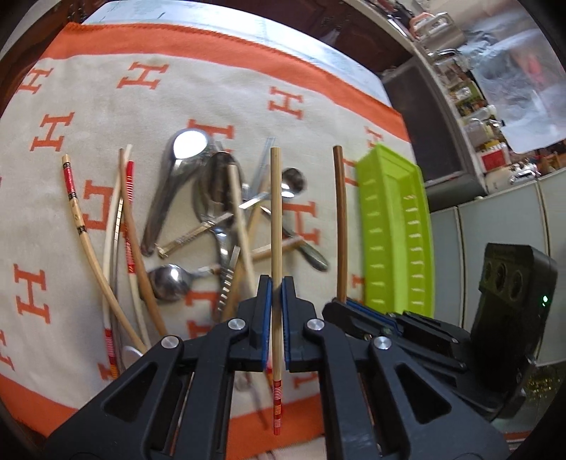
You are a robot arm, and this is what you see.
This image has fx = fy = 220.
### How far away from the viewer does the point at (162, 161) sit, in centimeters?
15.9 cm

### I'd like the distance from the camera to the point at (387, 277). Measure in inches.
8.1 in

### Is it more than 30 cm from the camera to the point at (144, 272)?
Nope

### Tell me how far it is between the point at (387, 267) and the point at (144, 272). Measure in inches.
8.9 in

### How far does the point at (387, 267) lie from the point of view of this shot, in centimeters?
20.9 cm

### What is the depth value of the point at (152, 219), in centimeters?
14.2 cm

